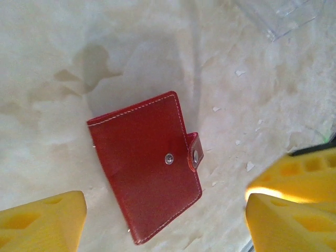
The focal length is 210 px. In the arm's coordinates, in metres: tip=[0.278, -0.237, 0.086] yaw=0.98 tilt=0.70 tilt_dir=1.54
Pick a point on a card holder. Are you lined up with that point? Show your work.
Card holder: pixel (144, 165)
Spot straight below the gripper: (114, 168)
Offset right in the picture ≈ 0.024 m
Offset up in the picture ≈ -0.002 m
Picture right, in the arm's axes = (cos(yaw), sin(yaw)) = (cos(0.98), sin(0.98)) = (0.557, 0.830)
Picture up, in the arm's axes = (-sin(yaw), cos(yaw)) = (-0.830, 0.557)
Move = offset right × picture right + offset up × picture up = 0.024 × (0.557, 0.830) + (-0.002) × (-0.830, 0.557) = (0.015, 0.019) m
Target = tip + move = (0.278, -0.237) + (0.015, 0.019) = (0.293, -0.218) m
Length of the move = √(0.015² + 0.019²) = 0.024 m
Lined up (within 0.02 m)? 0.024 ≥ 0.02, so no
